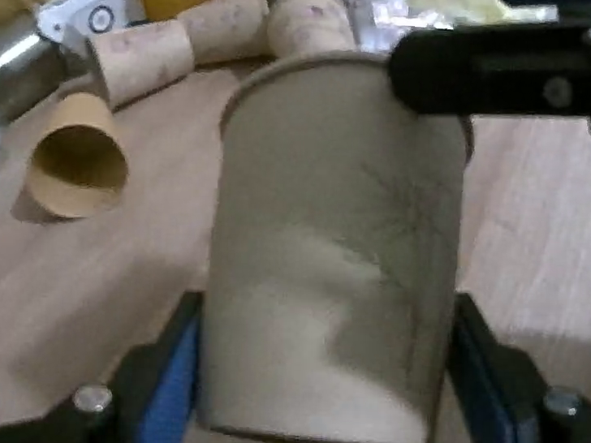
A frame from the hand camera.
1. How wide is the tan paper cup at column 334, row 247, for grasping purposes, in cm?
approx. 5.3 centimeters
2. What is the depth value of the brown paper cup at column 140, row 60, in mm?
approx. 386 millimeters
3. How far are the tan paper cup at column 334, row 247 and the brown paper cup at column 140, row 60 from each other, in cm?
approx. 35.0 centimeters
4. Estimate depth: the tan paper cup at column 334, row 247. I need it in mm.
approx. 93 millimeters
